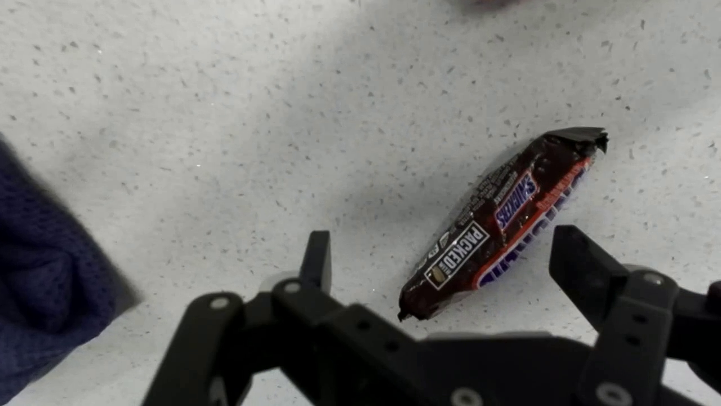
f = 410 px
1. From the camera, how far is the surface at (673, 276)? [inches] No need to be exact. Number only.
9
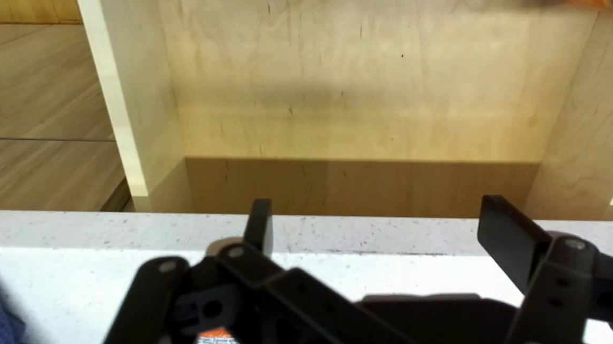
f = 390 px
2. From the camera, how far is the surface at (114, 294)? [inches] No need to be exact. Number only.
10
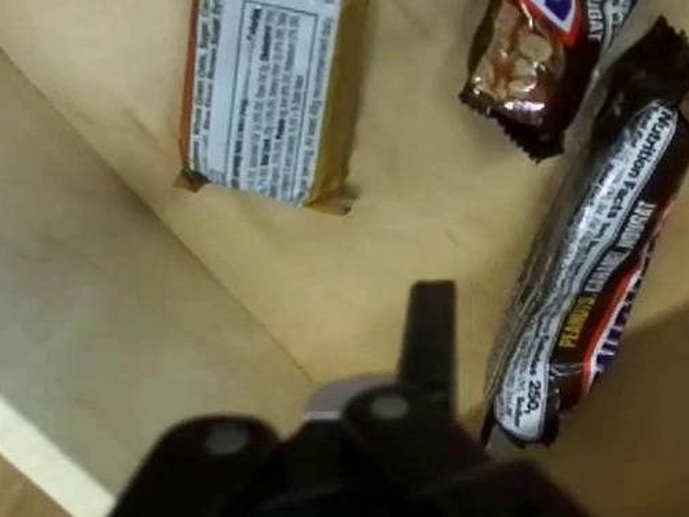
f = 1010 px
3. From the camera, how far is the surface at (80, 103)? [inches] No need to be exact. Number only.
12
